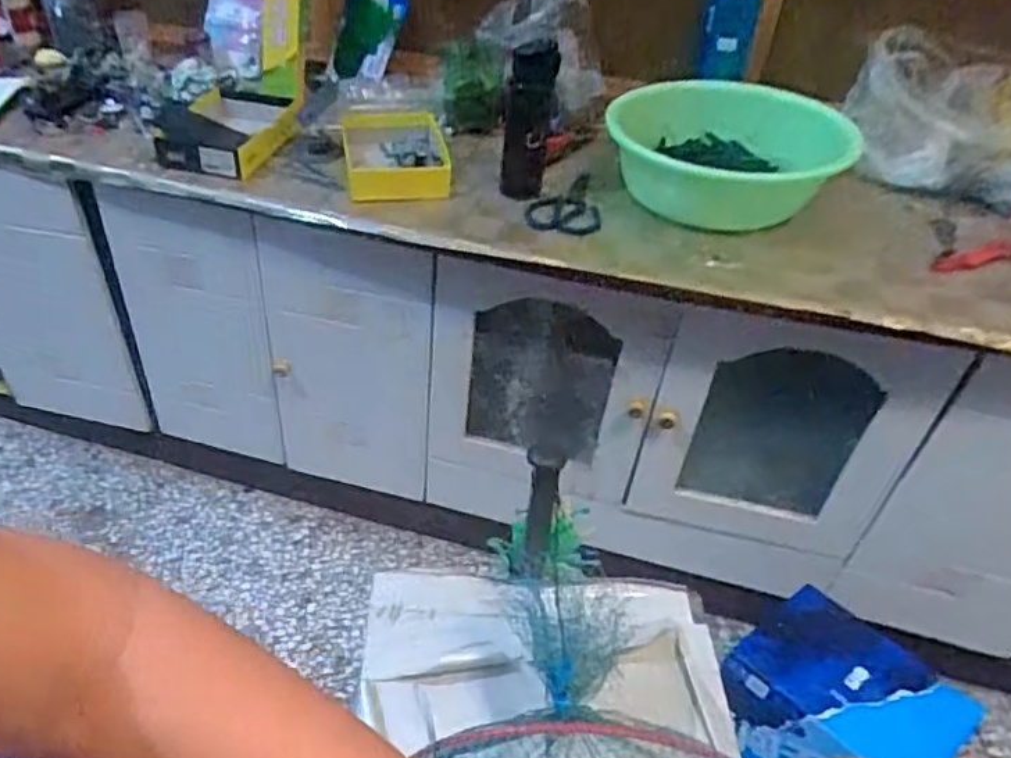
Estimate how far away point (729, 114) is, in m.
1.146
